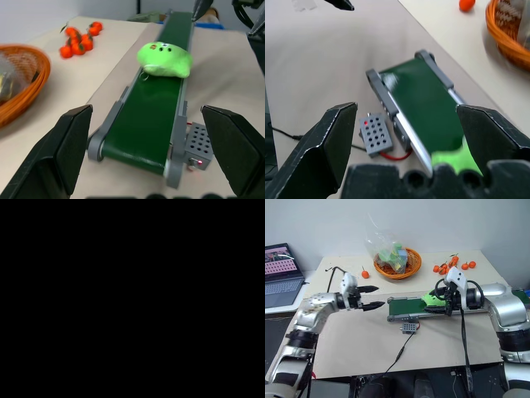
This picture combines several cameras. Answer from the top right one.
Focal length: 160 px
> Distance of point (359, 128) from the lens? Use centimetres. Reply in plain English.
Point (359, 128) lies at roughly 28.1 cm from the camera.
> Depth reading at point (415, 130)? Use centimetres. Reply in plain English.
The distance from the camera to point (415, 130) is 21.7 cm.
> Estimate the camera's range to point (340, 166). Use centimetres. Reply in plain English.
Point (340, 166) sits 7.0 cm from the camera.
